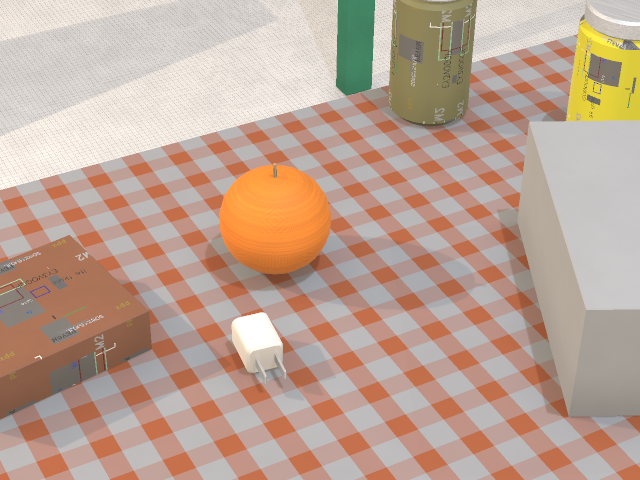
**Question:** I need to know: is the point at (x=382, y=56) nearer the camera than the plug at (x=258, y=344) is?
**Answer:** No

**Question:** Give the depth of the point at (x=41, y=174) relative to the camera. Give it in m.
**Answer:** 2.29

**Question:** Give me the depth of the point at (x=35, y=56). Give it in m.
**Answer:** 2.60

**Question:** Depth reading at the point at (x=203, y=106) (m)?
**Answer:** 2.47

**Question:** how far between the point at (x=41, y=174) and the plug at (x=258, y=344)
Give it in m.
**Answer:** 1.47

